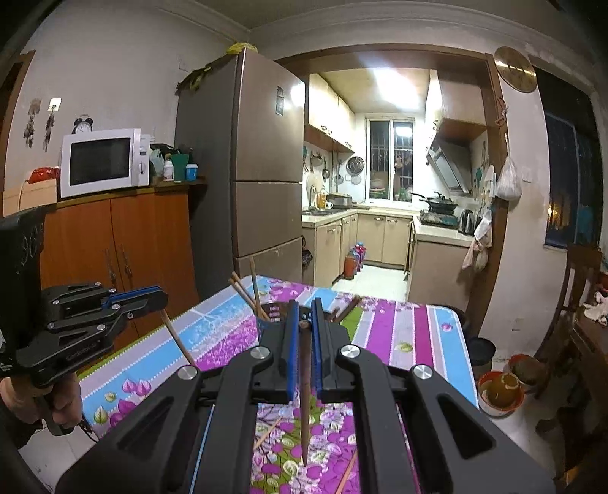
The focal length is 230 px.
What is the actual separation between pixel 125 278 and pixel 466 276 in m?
2.048

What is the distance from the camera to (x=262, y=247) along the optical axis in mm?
1165

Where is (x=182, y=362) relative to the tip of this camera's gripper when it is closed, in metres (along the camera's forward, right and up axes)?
(0.288, -0.269, -0.206)

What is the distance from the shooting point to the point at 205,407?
0.059 meters

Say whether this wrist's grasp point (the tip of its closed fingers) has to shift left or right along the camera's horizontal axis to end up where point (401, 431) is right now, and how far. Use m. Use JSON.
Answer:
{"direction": "right", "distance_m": 0.024}

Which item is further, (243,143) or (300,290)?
(243,143)

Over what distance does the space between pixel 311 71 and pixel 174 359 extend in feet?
6.618

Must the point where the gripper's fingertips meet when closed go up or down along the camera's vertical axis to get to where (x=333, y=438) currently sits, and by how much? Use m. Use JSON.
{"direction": "down", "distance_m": 0.252}

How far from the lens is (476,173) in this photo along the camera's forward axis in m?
1.555

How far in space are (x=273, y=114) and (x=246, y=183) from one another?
1.378 ft

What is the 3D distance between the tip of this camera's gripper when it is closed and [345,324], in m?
0.503

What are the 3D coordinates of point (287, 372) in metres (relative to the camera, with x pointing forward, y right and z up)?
(0.072, -0.006, -0.041)

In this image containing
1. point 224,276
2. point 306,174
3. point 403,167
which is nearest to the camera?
point 224,276

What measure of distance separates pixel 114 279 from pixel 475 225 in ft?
7.576

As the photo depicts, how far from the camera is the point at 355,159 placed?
335.0cm

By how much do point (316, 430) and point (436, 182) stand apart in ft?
11.102

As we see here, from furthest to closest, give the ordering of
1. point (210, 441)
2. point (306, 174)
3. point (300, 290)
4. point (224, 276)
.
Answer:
point (306, 174)
point (224, 276)
point (300, 290)
point (210, 441)

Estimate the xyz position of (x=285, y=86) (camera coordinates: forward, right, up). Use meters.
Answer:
(1.069, -0.111, 0.925)

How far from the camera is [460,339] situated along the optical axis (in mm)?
482

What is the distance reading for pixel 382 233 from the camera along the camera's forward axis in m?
3.036

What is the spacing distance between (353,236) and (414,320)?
2.428 meters

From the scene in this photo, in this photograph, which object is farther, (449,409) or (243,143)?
(243,143)

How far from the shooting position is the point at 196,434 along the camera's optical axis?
0.049m

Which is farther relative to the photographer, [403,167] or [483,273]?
[403,167]

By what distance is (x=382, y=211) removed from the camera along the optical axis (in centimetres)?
304.5

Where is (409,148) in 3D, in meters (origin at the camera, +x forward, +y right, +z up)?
(3.103, 1.610, 1.594)

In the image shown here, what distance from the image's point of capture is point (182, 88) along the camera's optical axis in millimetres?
1052
